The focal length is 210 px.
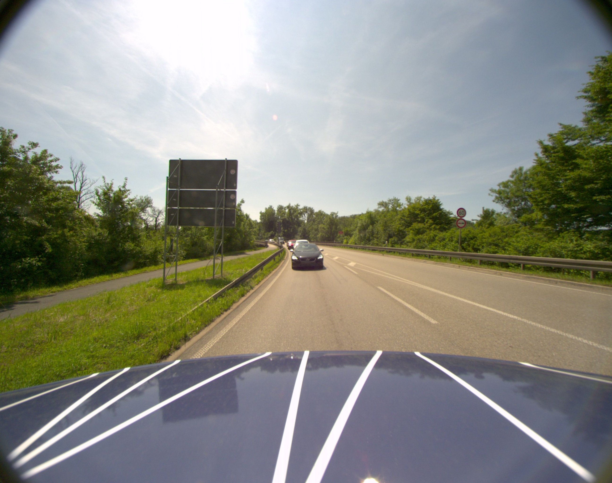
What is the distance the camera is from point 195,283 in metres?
8.10

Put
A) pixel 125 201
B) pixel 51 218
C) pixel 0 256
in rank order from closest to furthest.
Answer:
pixel 0 256 < pixel 51 218 < pixel 125 201

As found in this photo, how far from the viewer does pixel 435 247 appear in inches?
686

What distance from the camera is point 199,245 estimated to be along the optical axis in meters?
19.8

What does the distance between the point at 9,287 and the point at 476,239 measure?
79.5ft

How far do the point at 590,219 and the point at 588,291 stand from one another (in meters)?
5.03

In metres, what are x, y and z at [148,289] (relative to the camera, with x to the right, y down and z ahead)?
(-5.81, 1.66, 7.88)

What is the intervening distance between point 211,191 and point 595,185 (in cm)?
1429

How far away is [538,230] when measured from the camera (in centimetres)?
1041

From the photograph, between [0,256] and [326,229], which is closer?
[0,256]

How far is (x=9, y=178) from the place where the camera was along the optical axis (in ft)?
27.0

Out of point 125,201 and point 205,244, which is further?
point 205,244

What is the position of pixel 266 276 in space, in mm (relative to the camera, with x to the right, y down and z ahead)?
(-1850, 1462, 9800)

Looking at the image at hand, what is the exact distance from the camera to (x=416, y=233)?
2158 cm

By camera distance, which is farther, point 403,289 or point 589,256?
point 589,256

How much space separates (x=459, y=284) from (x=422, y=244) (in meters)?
12.4

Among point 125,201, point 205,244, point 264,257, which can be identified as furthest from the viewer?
point 205,244

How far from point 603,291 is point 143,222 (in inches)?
857

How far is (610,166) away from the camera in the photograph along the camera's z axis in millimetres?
7364

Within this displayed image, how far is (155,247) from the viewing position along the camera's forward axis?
15810 mm

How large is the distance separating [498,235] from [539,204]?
3.10 m

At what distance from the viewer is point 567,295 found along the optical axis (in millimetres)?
5999

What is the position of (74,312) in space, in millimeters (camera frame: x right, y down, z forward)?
(-6355, 1870, 5866)
